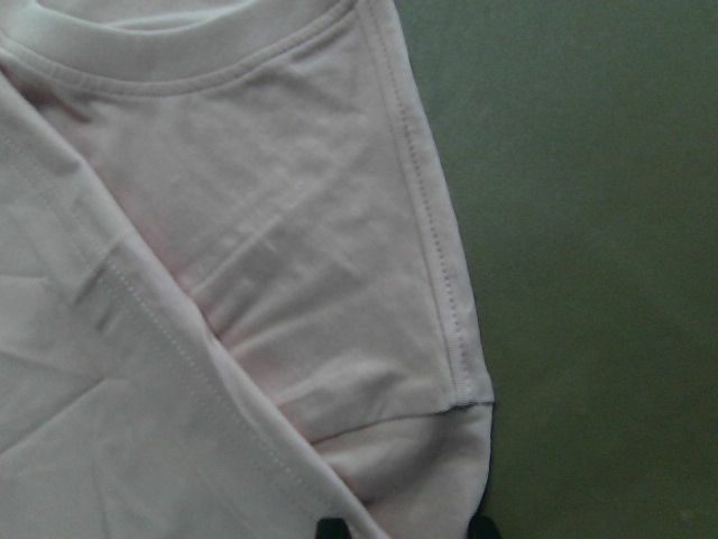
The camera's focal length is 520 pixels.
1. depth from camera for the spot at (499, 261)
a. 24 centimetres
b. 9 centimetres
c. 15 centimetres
c.
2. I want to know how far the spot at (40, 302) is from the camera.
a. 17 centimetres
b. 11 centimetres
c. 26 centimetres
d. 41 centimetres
a.
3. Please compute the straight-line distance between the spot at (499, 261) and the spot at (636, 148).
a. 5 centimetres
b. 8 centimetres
a.
